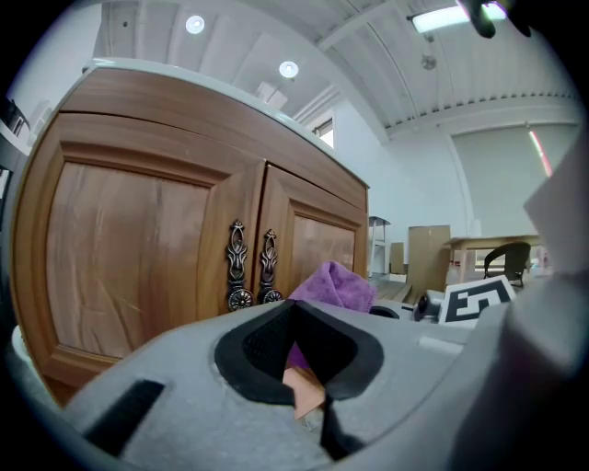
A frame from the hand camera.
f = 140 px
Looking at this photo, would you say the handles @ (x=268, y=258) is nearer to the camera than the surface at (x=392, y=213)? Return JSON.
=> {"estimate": true}
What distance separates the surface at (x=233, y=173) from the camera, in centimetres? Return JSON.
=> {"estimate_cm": 12.9}
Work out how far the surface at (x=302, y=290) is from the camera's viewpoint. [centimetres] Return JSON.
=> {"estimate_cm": 14.7}
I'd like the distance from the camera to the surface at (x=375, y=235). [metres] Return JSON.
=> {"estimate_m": 1.861}
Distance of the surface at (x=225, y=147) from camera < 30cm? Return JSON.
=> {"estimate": true}
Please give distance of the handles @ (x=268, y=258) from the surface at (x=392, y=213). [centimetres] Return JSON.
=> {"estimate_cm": 251.6}
